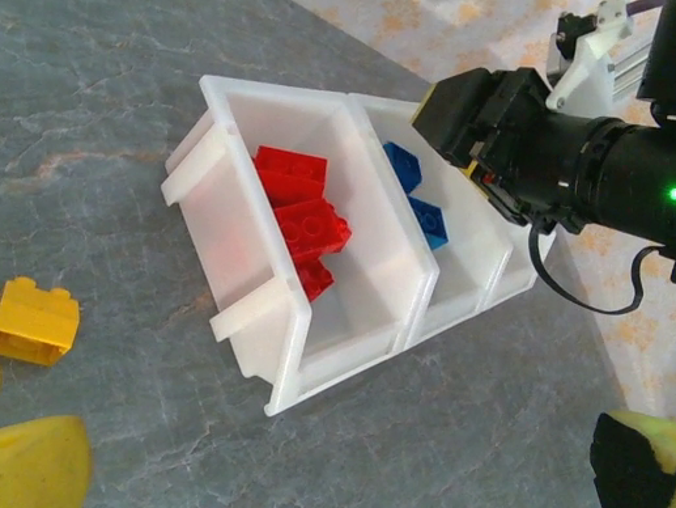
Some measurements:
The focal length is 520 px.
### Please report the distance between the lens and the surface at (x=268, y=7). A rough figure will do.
about 491 millimeters

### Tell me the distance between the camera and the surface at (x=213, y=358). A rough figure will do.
about 297 millimeters

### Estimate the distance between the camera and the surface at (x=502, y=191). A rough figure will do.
about 319 millimeters

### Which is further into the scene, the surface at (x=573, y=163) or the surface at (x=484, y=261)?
the surface at (x=484, y=261)

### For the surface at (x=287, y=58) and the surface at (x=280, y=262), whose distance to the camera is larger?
the surface at (x=287, y=58)

